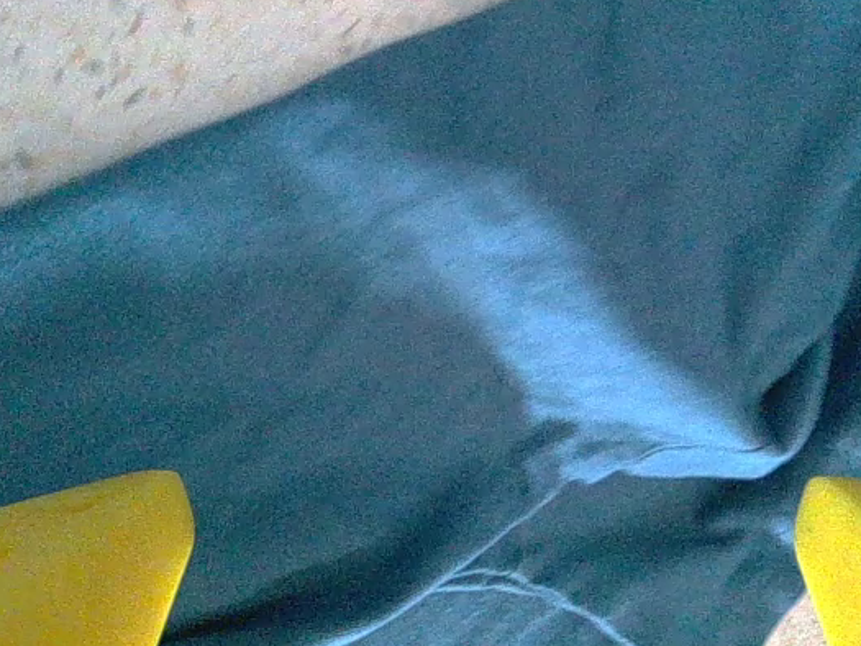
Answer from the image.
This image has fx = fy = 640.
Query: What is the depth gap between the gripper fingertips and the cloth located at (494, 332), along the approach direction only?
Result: about 7.5 centimeters
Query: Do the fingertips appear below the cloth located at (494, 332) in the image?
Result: yes
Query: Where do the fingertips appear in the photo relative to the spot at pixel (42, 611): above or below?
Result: above
